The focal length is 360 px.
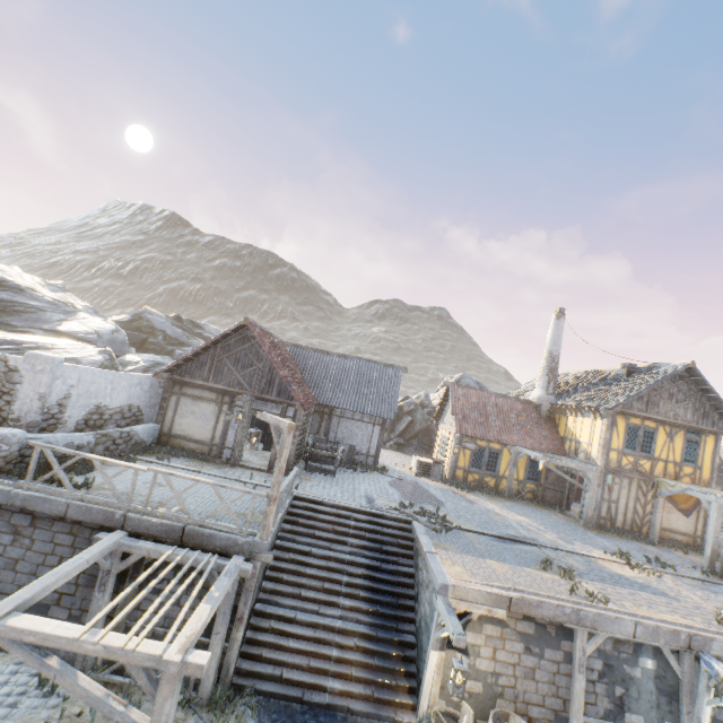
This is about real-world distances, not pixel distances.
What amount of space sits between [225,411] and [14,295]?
1745 centimetres

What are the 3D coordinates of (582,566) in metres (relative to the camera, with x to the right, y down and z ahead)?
(7.42, 6.89, 12.15)

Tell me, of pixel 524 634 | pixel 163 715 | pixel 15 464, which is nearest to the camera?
pixel 163 715

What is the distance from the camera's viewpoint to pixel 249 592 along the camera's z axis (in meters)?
8.75

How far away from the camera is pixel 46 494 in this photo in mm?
8977

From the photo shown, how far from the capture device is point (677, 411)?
1795cm

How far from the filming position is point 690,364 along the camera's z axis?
688 inches

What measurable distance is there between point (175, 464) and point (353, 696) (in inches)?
358

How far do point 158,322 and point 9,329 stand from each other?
480 inches

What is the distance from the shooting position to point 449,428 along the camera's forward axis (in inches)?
877

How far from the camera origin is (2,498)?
8.80 m

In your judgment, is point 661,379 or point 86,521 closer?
point 86,521

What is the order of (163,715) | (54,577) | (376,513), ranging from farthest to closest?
1. (376,513)
2. (54,577)
3. (163,715)

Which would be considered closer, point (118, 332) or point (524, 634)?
point (524, 634)

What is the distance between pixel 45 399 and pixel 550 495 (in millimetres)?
23060

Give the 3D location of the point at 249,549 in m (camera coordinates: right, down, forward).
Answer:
(-2.76, 4.62, 8.88)

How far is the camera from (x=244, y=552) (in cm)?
887

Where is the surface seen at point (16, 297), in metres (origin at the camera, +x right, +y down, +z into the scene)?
(-20.56, -3.80, 21.53)

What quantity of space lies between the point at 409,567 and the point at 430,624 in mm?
2625

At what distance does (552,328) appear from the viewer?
23.6 meters

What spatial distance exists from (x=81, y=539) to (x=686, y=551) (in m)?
23.4

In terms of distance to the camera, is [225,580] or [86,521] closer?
[225,580]

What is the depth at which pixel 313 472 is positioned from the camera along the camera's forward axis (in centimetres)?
1630
